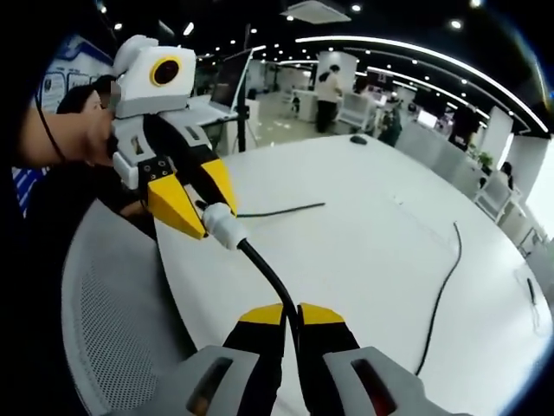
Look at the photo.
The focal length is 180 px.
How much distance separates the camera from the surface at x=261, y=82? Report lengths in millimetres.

4563 millimetres

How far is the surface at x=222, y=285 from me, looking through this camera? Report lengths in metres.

0.266 metres

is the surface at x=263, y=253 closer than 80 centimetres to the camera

yes

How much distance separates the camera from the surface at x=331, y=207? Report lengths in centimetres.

43.6 centimetres

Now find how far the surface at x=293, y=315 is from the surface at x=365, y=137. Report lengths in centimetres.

117.3 centimetres

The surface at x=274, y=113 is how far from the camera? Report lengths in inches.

169.0 inches

